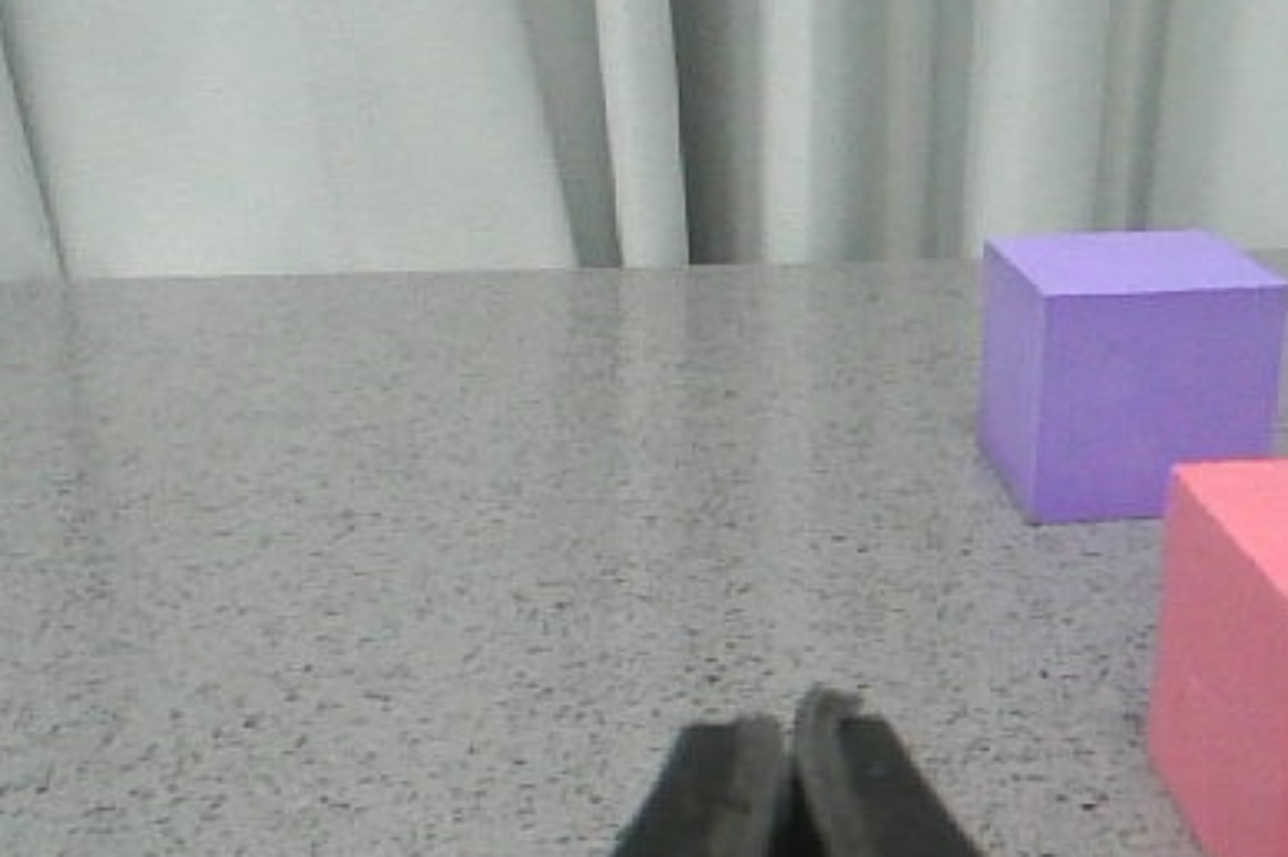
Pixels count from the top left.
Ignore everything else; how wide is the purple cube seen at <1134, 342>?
about 0.079 metres

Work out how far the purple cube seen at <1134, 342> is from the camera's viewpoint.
about 0.391 metres

